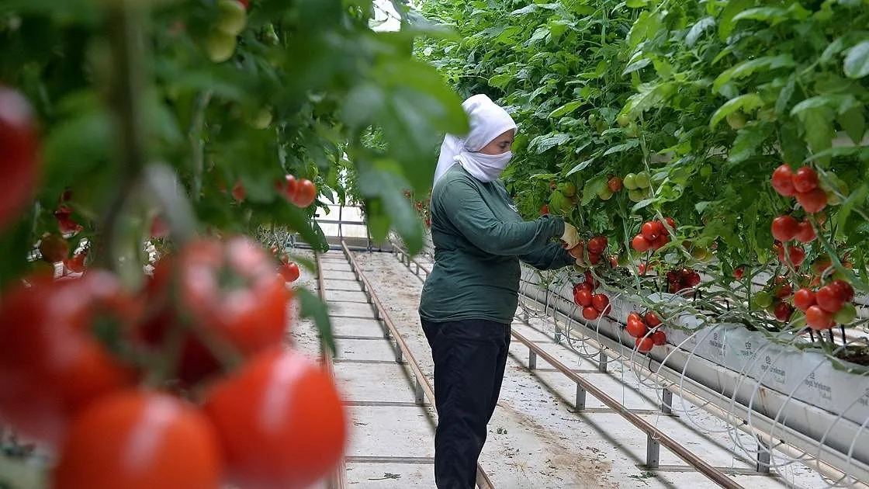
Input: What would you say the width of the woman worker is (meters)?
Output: 0.51
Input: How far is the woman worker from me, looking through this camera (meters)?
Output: 4.33
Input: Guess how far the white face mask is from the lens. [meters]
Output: 4.39
